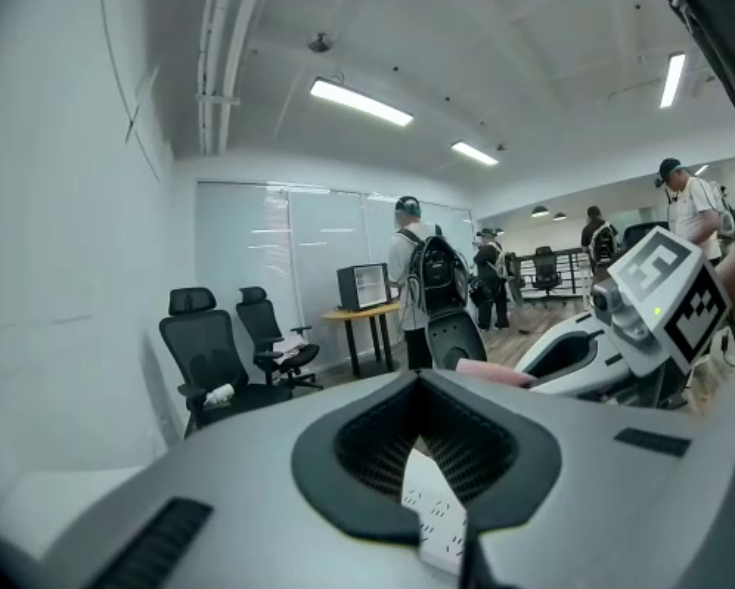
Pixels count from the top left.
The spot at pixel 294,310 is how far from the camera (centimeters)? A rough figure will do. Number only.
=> 275
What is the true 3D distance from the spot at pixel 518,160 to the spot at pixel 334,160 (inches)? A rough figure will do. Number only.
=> 150
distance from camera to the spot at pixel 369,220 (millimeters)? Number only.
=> 3312
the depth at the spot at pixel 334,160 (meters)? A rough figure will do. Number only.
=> 2.96
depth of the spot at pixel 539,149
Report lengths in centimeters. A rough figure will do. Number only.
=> 307
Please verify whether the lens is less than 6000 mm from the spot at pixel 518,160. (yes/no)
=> Yes.
